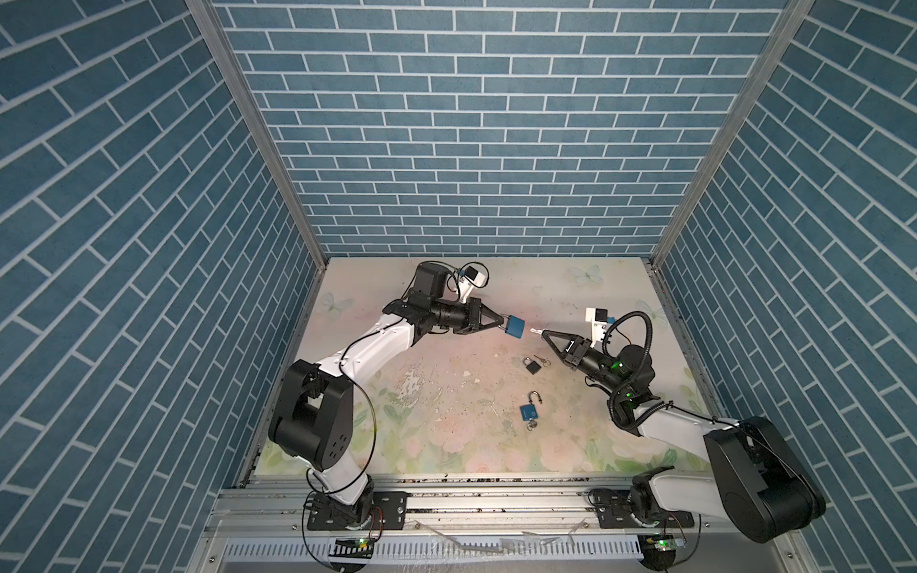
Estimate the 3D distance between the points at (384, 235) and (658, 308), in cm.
92.4
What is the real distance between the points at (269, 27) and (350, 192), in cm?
41.2
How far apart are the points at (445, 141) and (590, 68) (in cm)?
38.3
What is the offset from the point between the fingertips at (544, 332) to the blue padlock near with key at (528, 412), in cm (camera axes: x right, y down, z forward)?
-2.2, 21.1, 8.4
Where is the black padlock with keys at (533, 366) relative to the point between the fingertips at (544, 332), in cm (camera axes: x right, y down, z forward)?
0.5, 11.6, 17.9
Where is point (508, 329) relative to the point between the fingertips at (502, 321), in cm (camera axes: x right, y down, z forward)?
1.5, 1.9, 0.0
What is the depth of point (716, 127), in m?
0.92
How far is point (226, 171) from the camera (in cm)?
79.2
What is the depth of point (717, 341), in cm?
97.5
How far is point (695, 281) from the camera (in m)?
1.07
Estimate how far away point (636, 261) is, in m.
1.25
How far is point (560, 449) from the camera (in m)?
0.84
